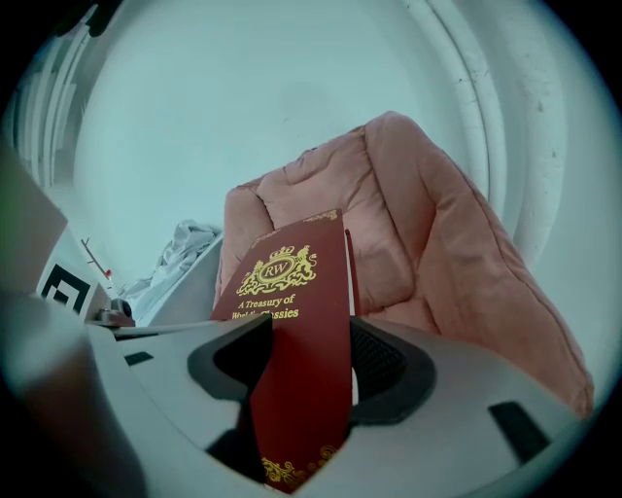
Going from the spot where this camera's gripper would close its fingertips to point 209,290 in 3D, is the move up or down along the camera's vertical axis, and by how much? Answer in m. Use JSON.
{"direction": "down", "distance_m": 0.075}

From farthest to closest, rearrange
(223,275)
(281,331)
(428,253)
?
(223,275) → (428,253) → (281,331)

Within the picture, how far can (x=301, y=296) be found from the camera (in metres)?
0.108

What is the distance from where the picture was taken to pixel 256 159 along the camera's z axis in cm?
49.6

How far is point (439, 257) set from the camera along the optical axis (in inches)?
8.56

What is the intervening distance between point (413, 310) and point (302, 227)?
312 millimetres

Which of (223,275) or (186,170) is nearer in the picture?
(223,275)

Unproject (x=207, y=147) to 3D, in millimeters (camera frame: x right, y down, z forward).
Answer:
(-426, -406, 462)

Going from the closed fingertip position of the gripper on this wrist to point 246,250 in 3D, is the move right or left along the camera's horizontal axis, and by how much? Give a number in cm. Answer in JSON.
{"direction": "left", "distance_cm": 17.3}

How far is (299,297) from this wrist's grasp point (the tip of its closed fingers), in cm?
1.4

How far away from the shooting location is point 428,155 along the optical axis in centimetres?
22.4

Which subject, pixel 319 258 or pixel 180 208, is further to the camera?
pixel 180 208

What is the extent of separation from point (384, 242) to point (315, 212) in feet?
0.666

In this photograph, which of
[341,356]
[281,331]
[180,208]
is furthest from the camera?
[180,208]

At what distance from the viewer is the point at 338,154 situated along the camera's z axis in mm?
356

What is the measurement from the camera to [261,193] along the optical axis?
0.441 meters

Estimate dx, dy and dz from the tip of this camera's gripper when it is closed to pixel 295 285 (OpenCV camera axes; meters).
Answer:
(-0.005, -0.021, 0.009)

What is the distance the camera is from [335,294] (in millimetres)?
101

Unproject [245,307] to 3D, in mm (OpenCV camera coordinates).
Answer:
(-59, 55, 119)

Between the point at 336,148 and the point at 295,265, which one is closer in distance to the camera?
the point at 295,265

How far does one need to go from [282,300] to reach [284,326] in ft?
0.068

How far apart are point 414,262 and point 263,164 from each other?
0.588 m

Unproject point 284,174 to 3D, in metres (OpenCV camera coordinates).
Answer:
(-0.079, -0.211, 0.405)

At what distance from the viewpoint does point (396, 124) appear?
276 mm

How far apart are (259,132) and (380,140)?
16.48 inches

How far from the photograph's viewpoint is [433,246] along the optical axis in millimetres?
238

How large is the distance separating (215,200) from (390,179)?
2.221 ft
